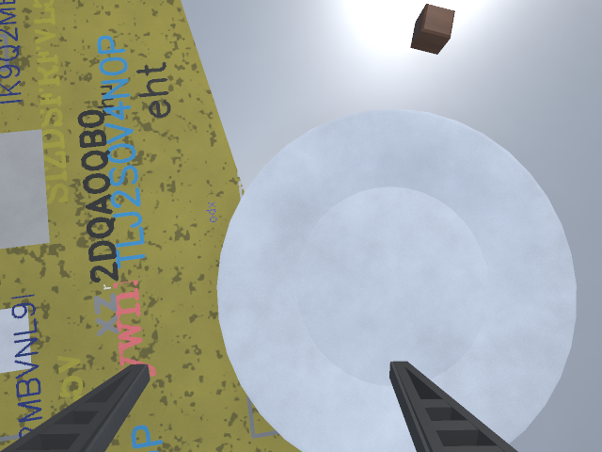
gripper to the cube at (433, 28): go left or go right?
Right
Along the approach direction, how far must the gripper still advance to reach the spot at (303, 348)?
Approximately 0.138 m
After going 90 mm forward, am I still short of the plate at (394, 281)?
Yep
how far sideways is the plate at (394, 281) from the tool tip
Right by 0.081 m
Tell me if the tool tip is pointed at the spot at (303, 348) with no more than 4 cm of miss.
Nope
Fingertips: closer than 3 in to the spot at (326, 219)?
Nope
